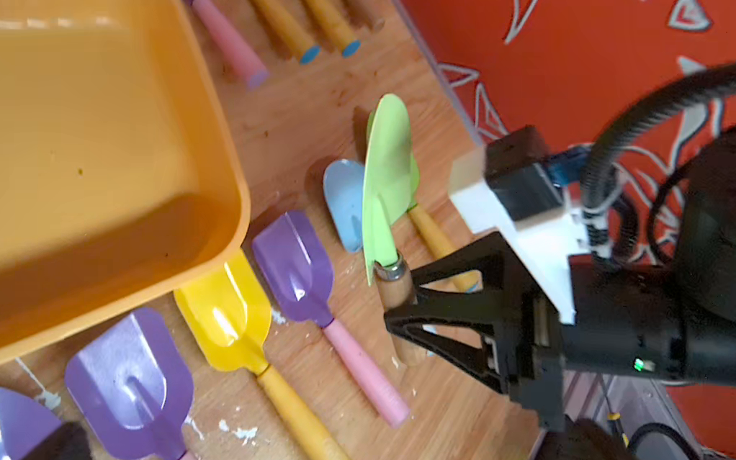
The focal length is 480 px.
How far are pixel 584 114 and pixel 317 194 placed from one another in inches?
15.38

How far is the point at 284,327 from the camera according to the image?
0.44m

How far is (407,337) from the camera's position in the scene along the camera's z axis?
0.34m

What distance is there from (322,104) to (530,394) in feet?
1.13

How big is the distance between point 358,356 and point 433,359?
0.362 ft

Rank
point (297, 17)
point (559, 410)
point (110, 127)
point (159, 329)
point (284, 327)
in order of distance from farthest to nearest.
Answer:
point (297, 17) > point (284, 327) > point (110, 127) > point (159, 329) > point (559, 410)

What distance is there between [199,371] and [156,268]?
8.4cm

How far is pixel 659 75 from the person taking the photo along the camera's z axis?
0.58m

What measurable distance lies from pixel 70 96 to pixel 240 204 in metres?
0.17

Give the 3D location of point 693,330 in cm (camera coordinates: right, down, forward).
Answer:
(16.9, 4.7, 28.1)

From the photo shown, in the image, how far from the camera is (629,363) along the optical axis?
0.29 m

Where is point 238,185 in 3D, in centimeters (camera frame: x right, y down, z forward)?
(-10.1, -3.4, 36.4)

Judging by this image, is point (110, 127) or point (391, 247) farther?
point (110, 127)

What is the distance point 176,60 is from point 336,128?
7.69 inches

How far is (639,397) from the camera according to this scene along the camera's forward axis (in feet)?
2.46

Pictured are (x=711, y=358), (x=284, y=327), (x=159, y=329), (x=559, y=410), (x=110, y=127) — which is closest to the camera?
(x=711, y=358)

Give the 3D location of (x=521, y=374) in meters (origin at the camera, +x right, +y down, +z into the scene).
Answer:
(0.085, 0.075, 0.298)

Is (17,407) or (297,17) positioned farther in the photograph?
(297,17)

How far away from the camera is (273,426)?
0.41 m

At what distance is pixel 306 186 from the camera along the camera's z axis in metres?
0.49

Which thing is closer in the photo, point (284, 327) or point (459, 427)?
point (284, 327)

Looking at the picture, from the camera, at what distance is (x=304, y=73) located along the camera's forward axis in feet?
1.71

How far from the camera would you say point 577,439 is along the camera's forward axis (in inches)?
3.86
